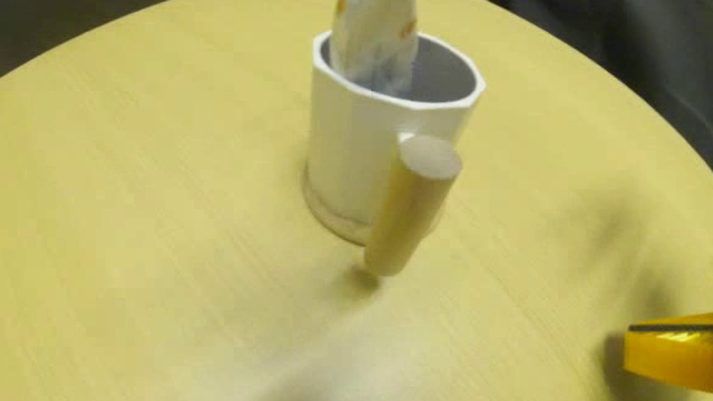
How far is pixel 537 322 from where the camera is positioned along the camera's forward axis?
19.6 cm

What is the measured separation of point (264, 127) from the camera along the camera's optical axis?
0.247 m

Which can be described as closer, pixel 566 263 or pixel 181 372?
pixel 181 372

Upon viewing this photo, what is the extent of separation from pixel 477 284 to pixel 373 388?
0.278 ft

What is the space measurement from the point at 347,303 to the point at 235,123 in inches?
5.85

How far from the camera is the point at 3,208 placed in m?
0.184

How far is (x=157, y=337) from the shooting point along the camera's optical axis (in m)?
0.157

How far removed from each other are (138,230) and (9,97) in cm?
25.1

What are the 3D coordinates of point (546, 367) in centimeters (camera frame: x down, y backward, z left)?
(9.3, -18.2, -11.1)

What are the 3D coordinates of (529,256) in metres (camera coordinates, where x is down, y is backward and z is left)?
(0.032, -0.221, -0.106)

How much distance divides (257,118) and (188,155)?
2.13 inches

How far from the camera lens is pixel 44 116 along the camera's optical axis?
0.237 meters

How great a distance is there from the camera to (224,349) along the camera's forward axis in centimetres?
16.0

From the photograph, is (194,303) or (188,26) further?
(188,26)

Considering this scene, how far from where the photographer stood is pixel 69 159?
214mm

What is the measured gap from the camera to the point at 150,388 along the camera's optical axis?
0.141m

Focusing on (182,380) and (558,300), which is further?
(558,300)
